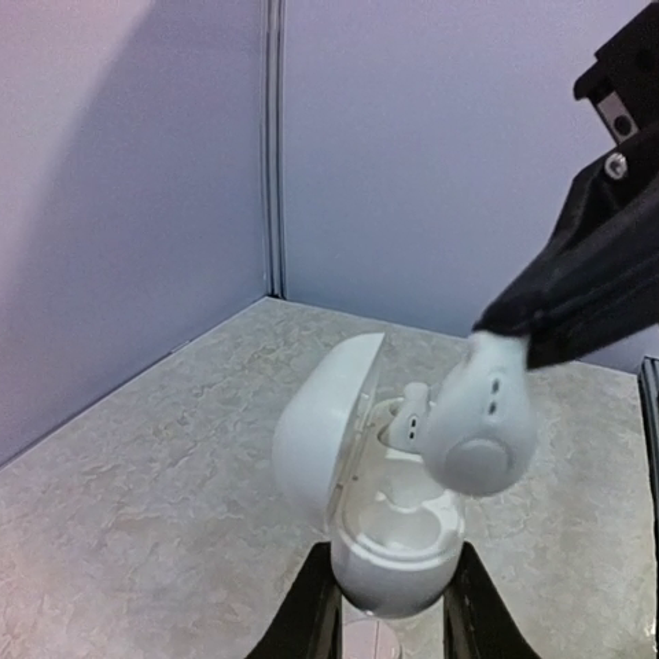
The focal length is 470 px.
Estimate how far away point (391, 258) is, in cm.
84.9
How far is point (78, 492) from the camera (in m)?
0.408
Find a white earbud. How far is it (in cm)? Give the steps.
Position in the image: (478, 440)
Edge pixels: (456, 490), (522, 337)
Apparent span = √((522 − 456)² + (490 − 337)²) = 167 px
Real span ≈ 2.3 cm
Distance from the camera = focal length × real span / apparent span = 470 × 2.3 / 167 = 6.5 cm
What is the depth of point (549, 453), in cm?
51.8
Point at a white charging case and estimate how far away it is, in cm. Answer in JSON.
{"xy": [391, 525], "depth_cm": 7.5}
